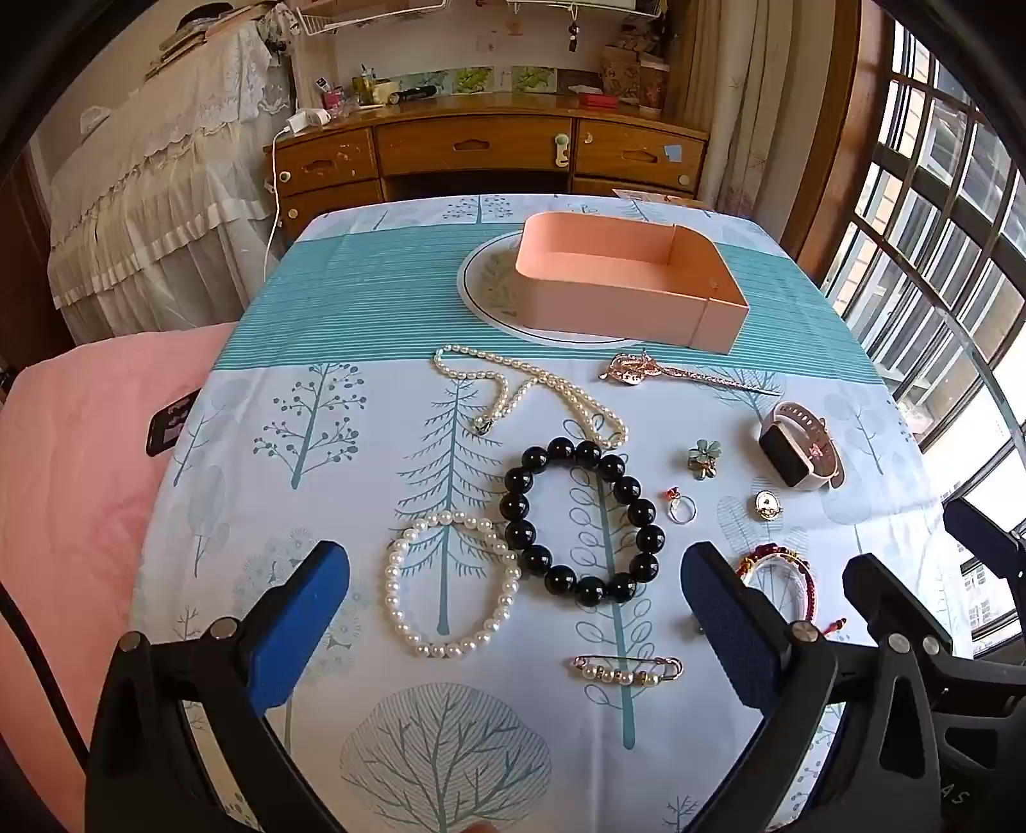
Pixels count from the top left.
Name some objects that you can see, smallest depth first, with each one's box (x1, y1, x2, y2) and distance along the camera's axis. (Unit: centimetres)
1. pearl safety pin brooch: [571, 654, 684, 688]; 15.8 cm
2. black bead bracelet: [500, 437, 665, 607]; 18.3 cm
3. round gold charm: [754, 490, 783, 521]; 20.1 cm
4. green flower brooch: [687, 440, 721, 480]; 21.4 cm
5. pink smartwatch: [759, 402, 845, 490]; 23.0 cm
6. rose gold hairpin: [599, 350, 780, 396]; 26.1 cm
7. pink plastic box: [516, 212, 748, 353]; 33.9 cm

